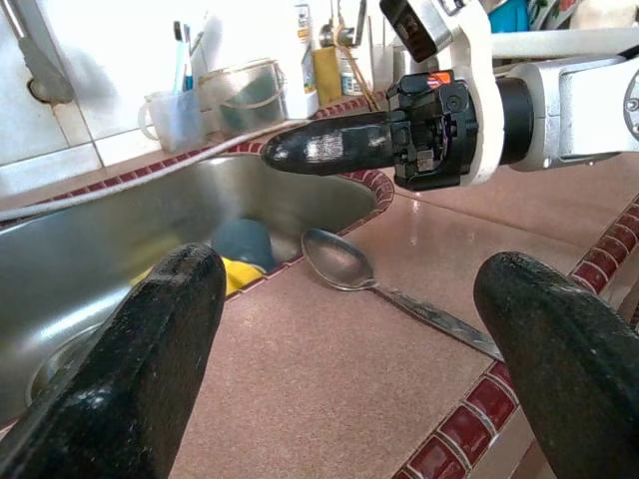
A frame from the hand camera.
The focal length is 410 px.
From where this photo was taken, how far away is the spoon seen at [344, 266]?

27 centimetres, roughly.

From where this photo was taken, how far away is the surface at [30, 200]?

47 centimetres, roughly.

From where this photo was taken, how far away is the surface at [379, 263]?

27 centimetres, roughly.

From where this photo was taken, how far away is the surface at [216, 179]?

57 centimetres, roughly.

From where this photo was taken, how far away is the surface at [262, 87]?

56 centimetres, roughly.

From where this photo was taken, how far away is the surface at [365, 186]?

42 centimetres, roughly.

